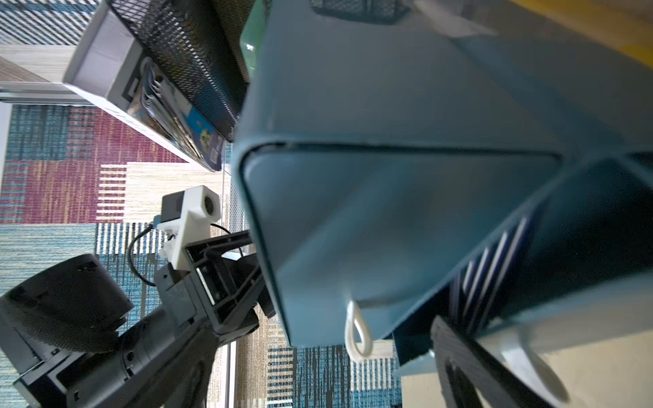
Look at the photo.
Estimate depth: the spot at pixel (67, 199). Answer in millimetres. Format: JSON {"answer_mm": 566}
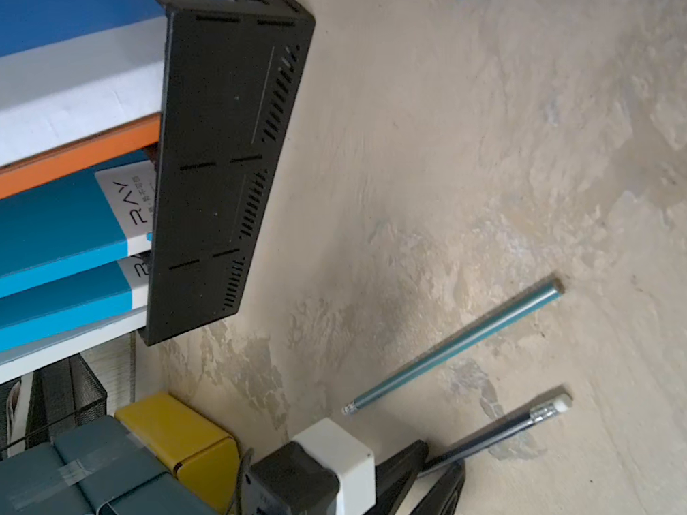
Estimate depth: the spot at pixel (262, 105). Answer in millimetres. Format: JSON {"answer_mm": 293}
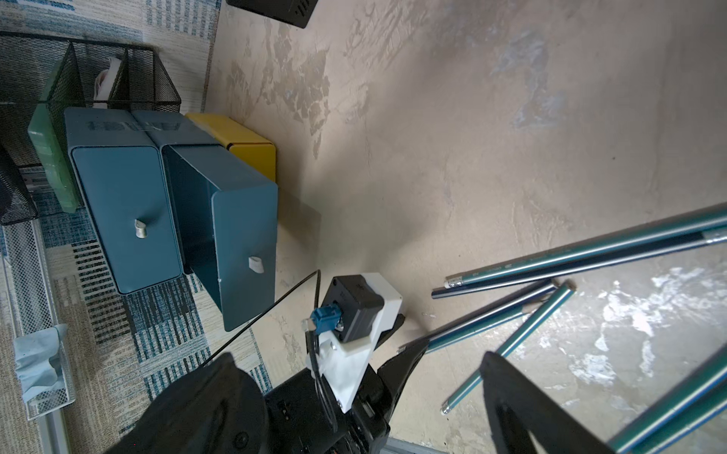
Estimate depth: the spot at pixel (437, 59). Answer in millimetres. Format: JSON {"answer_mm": 205}
